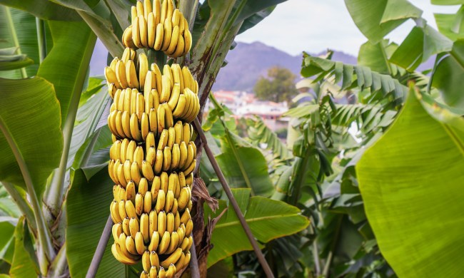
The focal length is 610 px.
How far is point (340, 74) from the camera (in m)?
4.190
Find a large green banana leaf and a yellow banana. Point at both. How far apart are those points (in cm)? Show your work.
Large green banana leaf: at (68, 62), depth ~ 358.6 cm
Yellow banana: at (166, 34), depth ~ 263.6 cm
Difference in the image plane ~ 67.5 cm
Depth difference = 358.6 - 263.6 = 95.0 cm
Straight-line distance = sqrt(difference in the image plane**2 + depth difference**2) = sqrt(67.5**2 + 95.0**2) = 116.5 cm
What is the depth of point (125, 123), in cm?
258.2
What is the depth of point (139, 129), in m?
2.598
